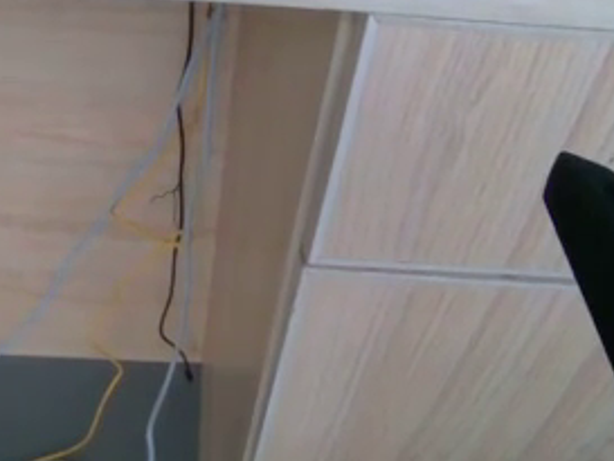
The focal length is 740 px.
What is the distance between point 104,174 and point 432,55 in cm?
70.8

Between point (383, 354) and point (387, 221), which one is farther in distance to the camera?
point (383, 354)

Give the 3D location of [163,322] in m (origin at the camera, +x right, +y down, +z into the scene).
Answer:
(-0.214, 0.137, 1.092)

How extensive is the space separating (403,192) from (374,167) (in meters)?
0.02

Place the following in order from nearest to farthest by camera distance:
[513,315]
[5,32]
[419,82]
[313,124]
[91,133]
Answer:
[419,82], [313,124], [513,315], [5,32], [91,133]

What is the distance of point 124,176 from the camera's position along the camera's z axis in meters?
0.90

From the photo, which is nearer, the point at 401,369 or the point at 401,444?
the point at 401,369

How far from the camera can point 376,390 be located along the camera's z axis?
16.14 inches

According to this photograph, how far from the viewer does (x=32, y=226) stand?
0.96 metres

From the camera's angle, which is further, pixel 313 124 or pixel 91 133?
pixel 91 133

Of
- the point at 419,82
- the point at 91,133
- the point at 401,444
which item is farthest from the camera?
the point at 91,133

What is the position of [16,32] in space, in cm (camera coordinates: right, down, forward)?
(-30.8, -21.1, 75.0)

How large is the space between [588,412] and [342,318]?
0.17 meters

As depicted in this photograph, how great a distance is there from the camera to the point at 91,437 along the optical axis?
108.0 centimetres

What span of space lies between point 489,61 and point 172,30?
0.57 metres

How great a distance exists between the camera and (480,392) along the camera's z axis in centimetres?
41.9

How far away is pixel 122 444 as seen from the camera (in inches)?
42.61

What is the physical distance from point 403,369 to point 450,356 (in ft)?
0.08

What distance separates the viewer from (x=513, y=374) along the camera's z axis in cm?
40.8

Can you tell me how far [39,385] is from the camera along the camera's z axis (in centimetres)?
111.7

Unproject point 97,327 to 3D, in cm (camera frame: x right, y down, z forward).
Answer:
(-32.3, 15.0, 112.1)

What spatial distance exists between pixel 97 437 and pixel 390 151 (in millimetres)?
929

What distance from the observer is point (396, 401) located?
421 mm
